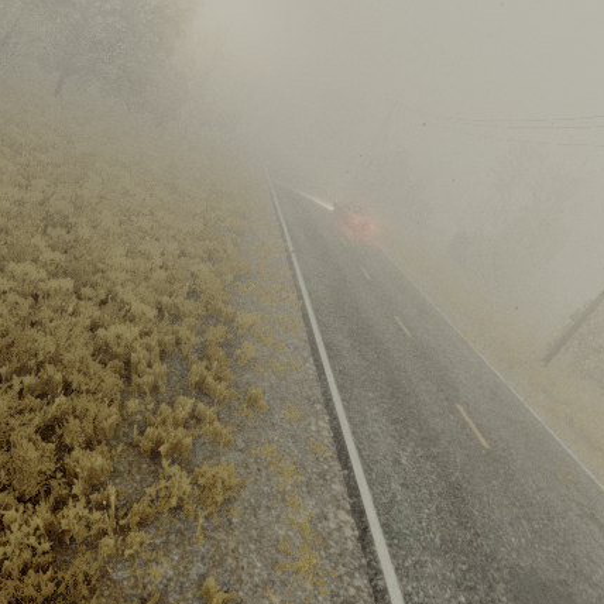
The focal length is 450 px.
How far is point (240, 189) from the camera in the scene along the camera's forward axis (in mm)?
23231

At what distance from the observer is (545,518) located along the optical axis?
8846mm

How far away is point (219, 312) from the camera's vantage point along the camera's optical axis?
35.0 feet

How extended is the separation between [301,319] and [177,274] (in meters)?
3.55

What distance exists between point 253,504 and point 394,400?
4922 mm

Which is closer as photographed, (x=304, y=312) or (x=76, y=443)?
(x=76, y=443)

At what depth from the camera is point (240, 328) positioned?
10.3 meters

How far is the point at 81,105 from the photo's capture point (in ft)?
85.0

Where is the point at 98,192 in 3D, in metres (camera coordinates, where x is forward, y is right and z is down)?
(14.04, -6.54, -3.54)

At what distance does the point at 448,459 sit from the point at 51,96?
27609 mm

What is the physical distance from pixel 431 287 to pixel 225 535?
21.4 metres

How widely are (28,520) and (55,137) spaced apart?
53.9 ft

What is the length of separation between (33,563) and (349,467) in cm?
471

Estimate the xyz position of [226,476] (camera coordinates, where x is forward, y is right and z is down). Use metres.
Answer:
(5.90, -0.95, 2.15)

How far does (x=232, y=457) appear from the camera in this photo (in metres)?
6.94

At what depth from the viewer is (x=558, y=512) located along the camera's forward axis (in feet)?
30.4

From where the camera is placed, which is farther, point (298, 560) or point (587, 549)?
point (587, 549)

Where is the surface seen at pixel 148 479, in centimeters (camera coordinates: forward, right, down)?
(597, -196, 223)

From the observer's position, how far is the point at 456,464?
9.12 m

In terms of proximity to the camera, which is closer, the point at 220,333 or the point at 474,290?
the point at 220,333

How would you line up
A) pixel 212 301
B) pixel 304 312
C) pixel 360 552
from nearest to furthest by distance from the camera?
pixel 360 552 < pixel 212 301 < pixel 304 312

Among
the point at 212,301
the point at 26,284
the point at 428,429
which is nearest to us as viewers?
the point at 26,284
